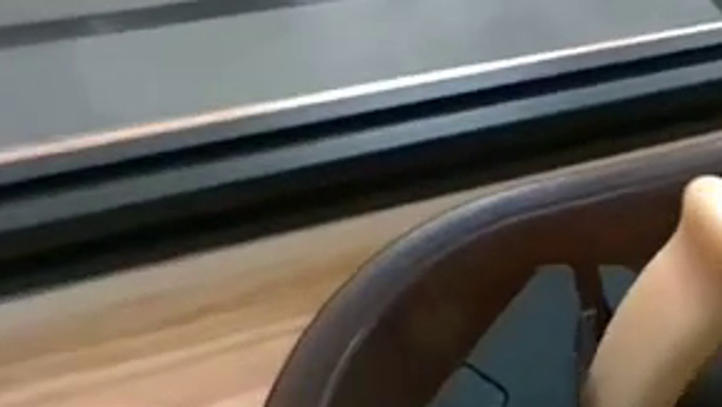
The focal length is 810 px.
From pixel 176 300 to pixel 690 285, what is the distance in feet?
0.43

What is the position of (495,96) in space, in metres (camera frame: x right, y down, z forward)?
(0.034, -0.027, 0.199)

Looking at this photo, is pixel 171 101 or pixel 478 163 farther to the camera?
pixel 171 101

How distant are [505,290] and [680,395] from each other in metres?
0.10

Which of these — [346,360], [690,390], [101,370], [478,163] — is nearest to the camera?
[690,390]

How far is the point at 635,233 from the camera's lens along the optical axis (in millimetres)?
172

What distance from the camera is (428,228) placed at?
0.534ft

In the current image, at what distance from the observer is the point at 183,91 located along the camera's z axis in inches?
62.24

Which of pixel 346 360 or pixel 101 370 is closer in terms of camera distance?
pixel 346 360

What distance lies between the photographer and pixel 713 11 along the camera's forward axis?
5.620 feet

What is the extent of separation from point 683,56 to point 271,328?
0.424 ft

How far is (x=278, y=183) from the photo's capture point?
0.18 meters

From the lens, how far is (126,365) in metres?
0.17

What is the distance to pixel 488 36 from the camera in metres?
1.67

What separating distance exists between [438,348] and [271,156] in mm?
59

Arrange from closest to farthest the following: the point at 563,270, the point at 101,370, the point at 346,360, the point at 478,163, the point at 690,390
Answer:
the point at 690,390 < the point at 563,270 < the point at 346,360 < the point at 101,370 < the point at 478,163

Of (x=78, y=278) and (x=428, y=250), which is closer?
(x=428, y=250)

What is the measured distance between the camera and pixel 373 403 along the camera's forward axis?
0.15m

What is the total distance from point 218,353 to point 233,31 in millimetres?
1594

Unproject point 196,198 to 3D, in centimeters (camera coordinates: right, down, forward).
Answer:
(-3.4, -0.1, 18.1)

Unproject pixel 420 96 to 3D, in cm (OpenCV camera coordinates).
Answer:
(1.5, -2.6, 19.9)

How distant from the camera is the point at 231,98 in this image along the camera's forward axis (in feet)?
5.12

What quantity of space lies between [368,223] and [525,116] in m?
0.05
